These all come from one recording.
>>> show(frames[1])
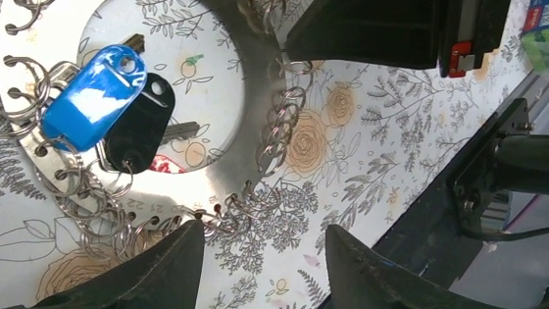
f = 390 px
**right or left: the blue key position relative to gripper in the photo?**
Left

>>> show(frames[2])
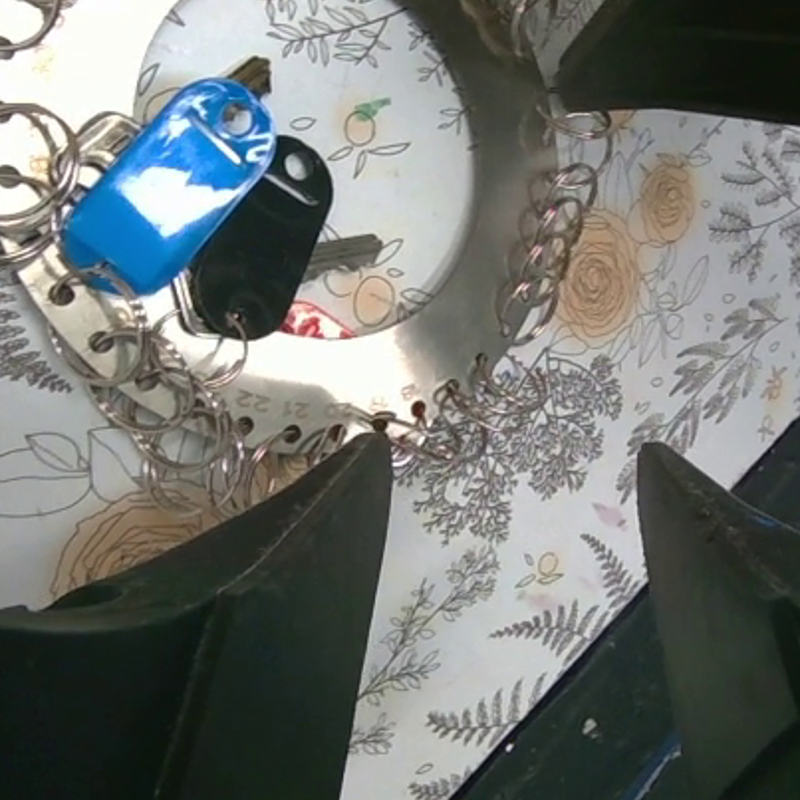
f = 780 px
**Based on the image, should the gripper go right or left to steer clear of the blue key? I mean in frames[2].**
Right

